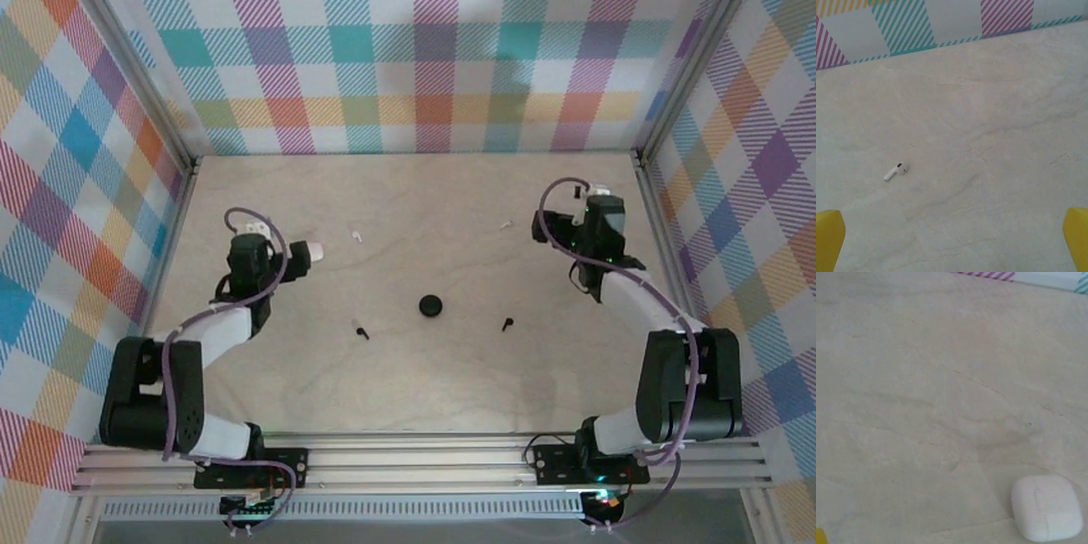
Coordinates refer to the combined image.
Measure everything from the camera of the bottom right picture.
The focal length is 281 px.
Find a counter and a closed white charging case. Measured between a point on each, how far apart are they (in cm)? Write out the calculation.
Counter: at (885, 372), depth ≈ 26.3 cm
Closed white charging case: at (1046, 508), depth ≈ 18.3 cm
Offset in the image plane ≈ 16.8 cm
Depth offset = 26.3 - 18.3 = 8.0 cm
Distance = sqrt(offset in the image plane^2 + depth offset^2) = sqrt(16.8^2 + 8.0^2) = 18.6 cm
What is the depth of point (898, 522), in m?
0.189
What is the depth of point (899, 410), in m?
0.241
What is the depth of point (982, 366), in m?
0.279
